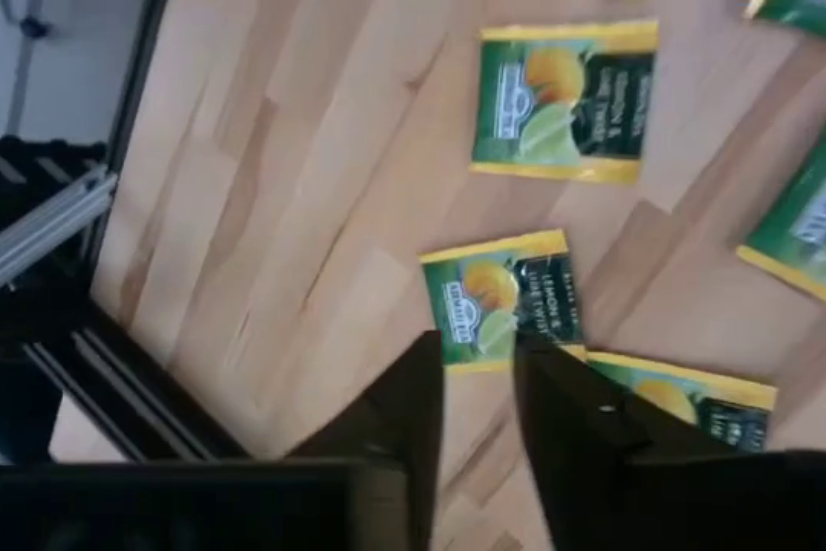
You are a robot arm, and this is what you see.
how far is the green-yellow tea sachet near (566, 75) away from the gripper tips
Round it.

roughly 6 inches

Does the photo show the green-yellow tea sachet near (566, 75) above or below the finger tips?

above

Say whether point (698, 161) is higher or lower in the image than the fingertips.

higher

